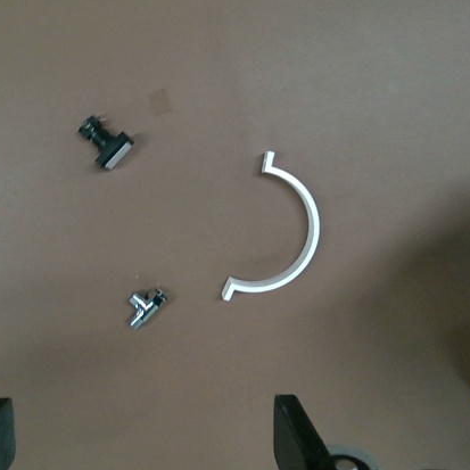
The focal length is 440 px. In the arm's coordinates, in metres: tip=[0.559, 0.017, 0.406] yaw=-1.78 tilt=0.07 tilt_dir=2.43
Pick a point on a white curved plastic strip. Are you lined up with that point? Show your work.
White curved plastic strip: at (250, 286)
Spot straight below the gripper: (176, 240)
Error right in the picture ~ 0.093 m
Error up in the picture ~ -0.059 m
Picture right, in the arm's axes = (cos(yaw), sin(yaw)) = (cos(-1.78), sin(-1.78)) = (-0.208, -0.978)
Picture up, in the arm's axes = (-sin(yaw), cos(yaw)) = (0.978, -0.208)
Move = error right * picture right + error up * picture up = 0.093 * (-0.208, -0.978) + (-0.059) * (0.978, -0.208) = (-0.077, -0.079) m
Target = tip + move = (0.559, 0.017) + (-0.077, -0.079) = (0.482, -0.062) m
Distance to move = sqrt((-0.077)**2 + (-0.079)**2) = 0.110 m
Lined up (within 0.02 m)? 0.110 >= 0.02, so no
